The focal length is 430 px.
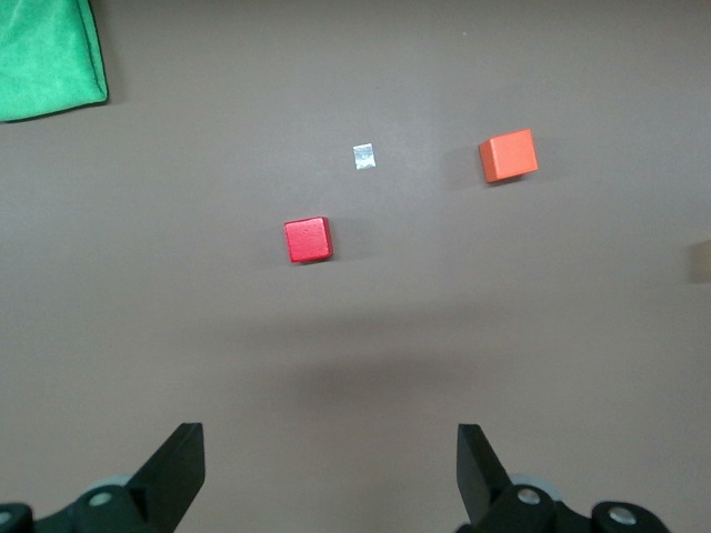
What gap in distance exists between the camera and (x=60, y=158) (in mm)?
559

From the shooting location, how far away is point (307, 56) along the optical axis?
0.541m

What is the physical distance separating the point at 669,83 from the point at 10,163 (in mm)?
853

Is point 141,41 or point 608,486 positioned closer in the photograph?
point 141,41

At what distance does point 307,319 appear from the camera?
0.578 meters

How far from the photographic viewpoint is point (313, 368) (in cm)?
58.5

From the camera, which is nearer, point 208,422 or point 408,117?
point 408,117

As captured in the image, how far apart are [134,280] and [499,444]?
0.546m

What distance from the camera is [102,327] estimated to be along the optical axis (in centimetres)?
58.4

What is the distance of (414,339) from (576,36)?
434 millimetres

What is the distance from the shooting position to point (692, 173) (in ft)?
1.799

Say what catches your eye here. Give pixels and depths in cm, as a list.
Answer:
- orange cube (508, 156): 50.3 cm
- red block (309, 240): 52.3 cm
- green cloth (46, 56): 51.6 cm

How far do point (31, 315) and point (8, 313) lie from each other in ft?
0.105

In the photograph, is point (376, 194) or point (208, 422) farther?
point (208, 422)

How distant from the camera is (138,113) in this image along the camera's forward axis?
55.2cm

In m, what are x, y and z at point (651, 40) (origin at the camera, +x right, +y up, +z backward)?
(0.364, 0.287, -0.531)

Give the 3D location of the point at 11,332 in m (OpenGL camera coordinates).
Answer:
(-0.478, -0.084, -0.587)

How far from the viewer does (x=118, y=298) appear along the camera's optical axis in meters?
0.579
